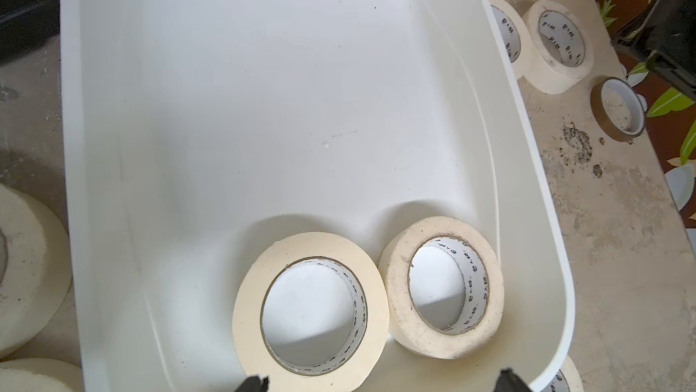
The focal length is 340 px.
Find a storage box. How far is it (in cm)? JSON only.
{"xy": [273, 65], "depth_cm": 33.2}
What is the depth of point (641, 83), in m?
0.596
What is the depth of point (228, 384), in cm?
25.2
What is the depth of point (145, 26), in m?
0.292
